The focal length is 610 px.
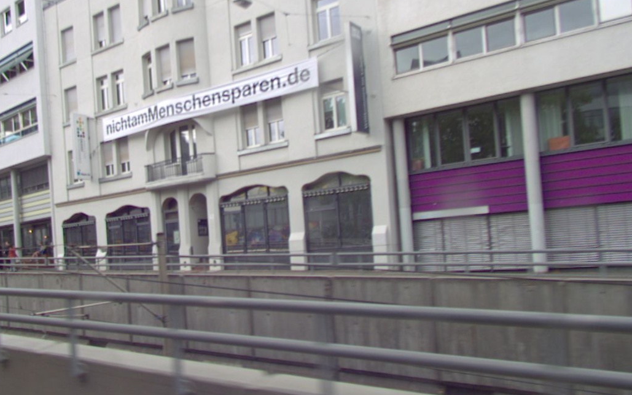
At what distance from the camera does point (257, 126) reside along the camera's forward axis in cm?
2723

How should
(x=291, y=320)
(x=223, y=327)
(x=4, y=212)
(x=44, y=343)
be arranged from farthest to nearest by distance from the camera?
1. (x=4, y=212)
2. (x=44, y=343)
3. (x=223, y=327)
4. (x=291, y=320)

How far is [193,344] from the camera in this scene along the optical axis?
13.9m

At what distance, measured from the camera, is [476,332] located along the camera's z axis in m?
10.7

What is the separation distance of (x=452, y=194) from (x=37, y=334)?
598 inches

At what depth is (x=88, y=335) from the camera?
15.9 meters

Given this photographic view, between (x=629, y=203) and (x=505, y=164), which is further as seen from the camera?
(x=505, y=164)

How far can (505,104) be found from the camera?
2324 centimetres

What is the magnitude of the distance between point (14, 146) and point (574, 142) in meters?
30.3

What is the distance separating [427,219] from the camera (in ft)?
78.8

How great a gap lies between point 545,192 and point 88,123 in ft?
74.6

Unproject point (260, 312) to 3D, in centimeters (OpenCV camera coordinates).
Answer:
(-119, 238, 1293)

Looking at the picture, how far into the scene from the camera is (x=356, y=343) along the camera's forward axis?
38.6 ft

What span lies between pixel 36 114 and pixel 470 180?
81.4 ft

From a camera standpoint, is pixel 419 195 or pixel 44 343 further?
pixel 419 195

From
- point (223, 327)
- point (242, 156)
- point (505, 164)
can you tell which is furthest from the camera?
point (242, 156)

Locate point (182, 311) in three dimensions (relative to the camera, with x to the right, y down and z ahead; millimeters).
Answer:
(-3142, 2624, 14092)

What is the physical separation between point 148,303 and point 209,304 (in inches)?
78.3

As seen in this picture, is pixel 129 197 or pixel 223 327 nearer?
pixel 223 327

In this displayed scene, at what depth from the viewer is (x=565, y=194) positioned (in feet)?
71.5

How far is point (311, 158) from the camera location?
83.7 feet

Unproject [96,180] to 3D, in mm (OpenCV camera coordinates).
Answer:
(-11918, -975, 32088)

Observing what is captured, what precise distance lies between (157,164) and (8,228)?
16.4 m
